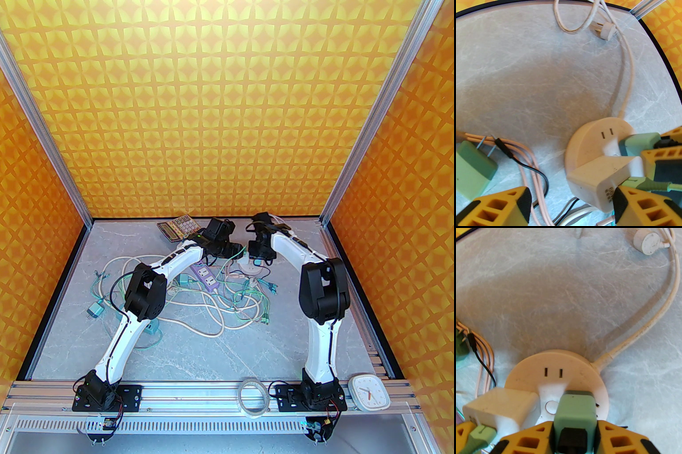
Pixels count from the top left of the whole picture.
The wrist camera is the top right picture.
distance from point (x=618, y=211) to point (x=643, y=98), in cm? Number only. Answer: 22.9
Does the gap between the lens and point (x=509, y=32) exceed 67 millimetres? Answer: Yes
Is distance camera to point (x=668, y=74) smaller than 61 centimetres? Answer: Yes
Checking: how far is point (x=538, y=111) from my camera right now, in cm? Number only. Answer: 16.3
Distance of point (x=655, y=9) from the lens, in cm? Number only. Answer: 33.1
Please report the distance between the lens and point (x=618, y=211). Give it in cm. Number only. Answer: 7.3
